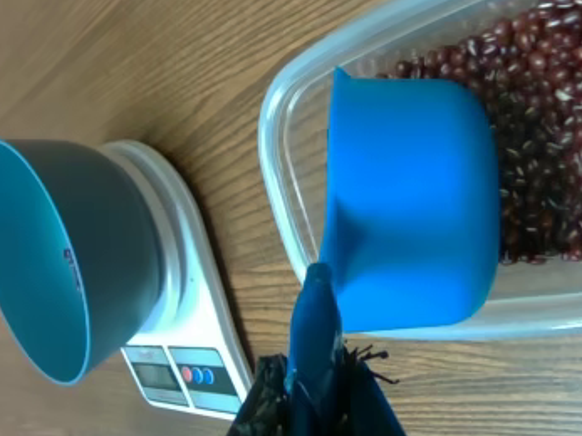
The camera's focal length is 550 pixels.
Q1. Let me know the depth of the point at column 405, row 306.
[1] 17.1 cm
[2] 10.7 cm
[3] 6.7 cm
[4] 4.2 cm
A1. [1]

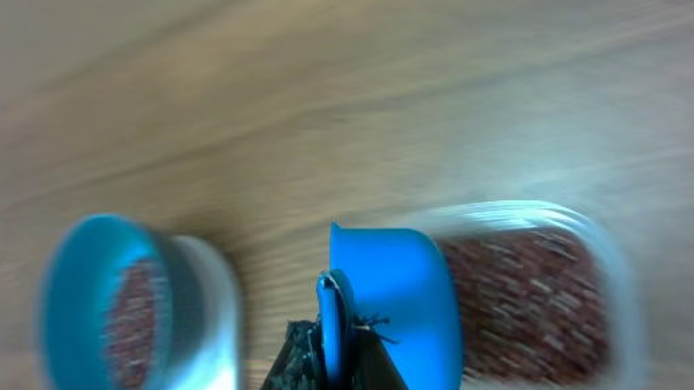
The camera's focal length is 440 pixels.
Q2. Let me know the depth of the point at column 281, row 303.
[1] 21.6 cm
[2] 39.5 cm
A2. [2]

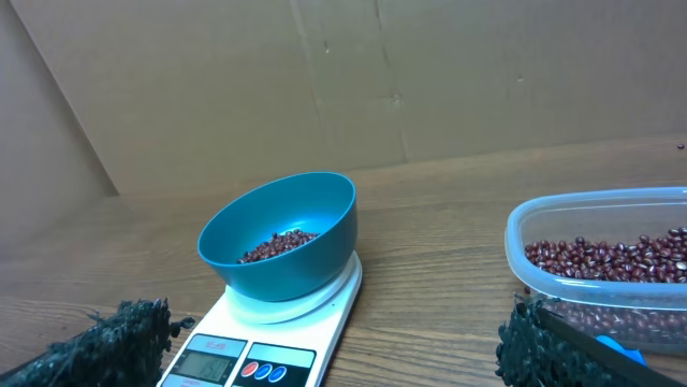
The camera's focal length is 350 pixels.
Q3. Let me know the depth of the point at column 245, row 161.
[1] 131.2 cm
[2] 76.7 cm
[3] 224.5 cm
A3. [2]

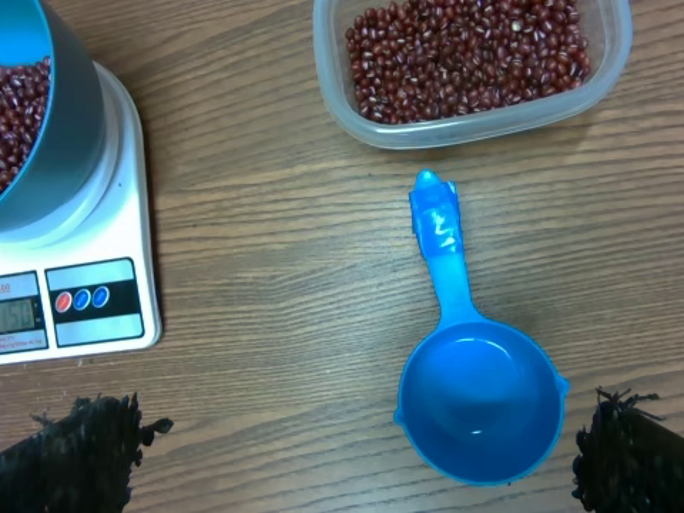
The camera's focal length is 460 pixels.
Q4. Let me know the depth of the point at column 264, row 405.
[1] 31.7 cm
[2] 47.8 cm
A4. [1]

